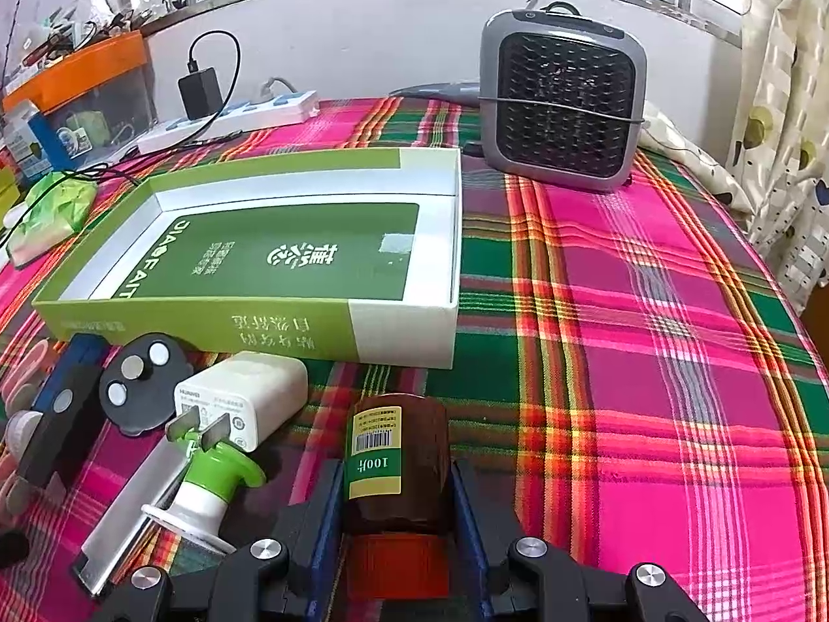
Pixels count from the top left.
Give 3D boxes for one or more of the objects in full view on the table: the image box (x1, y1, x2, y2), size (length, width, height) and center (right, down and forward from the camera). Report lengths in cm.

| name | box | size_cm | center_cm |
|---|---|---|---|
| white power adapter | [175, 351, 308, 451] | [3.8, 3.3, 3.7] | [-5.6, 3.0, 12.8] |

